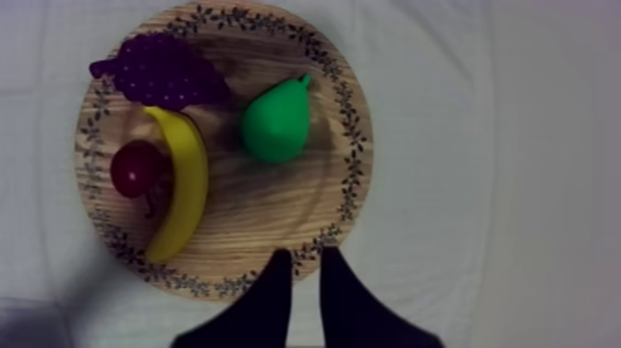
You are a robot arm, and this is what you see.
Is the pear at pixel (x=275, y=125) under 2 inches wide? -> no
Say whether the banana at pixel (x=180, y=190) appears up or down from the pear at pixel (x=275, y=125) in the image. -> down
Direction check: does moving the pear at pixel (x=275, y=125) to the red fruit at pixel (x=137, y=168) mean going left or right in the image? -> left
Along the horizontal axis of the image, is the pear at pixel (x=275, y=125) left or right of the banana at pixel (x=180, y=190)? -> right
